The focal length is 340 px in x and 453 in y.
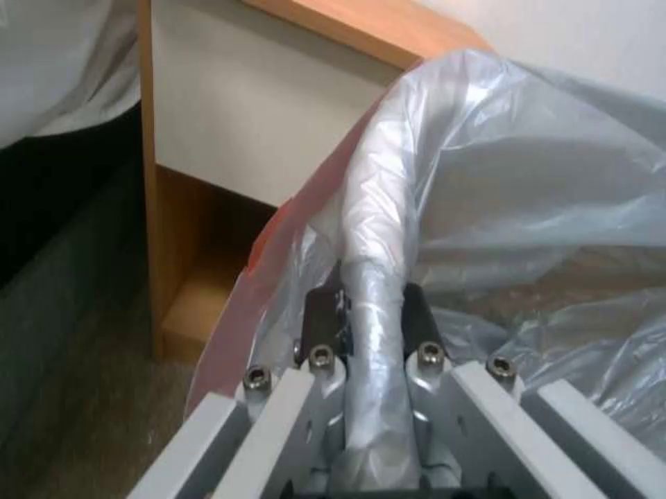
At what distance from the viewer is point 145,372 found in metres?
0.54

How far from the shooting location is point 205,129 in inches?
14.10

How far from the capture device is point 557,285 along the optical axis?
7.25 inches

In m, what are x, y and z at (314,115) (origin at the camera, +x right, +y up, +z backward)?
(-0.019, 0.105, -0.341)

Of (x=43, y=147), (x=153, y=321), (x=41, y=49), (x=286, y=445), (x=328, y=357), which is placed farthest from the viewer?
(x=153, y=321)

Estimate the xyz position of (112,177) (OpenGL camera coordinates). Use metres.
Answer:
(-0.337, 0.088, -0.510)

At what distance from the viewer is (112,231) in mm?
555

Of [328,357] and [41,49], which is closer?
[328,357]

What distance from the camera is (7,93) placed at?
26.6cm

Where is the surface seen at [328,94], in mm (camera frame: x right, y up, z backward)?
(-4, 118, -331)

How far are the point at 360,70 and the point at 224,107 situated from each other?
0.14 metres

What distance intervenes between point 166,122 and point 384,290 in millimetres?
334

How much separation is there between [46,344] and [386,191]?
1.834 feet

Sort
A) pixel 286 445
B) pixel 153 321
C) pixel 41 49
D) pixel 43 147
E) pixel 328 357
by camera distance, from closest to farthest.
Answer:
pixel 286 445, pixel 328 357, pixel 41 49, pixel 43 147, pixel 153 321

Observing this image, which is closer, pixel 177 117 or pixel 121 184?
pixel 177 117

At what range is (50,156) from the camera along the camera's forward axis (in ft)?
1.25

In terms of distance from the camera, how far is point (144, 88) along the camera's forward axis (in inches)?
13.49

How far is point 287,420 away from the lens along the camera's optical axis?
7.7cm

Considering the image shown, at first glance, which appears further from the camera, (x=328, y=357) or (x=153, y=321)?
(x=153, y=321)

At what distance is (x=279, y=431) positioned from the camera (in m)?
0.07

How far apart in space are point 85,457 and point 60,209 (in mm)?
251

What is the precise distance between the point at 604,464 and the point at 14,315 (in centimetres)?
55.4

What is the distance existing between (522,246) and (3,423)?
60.1 cm
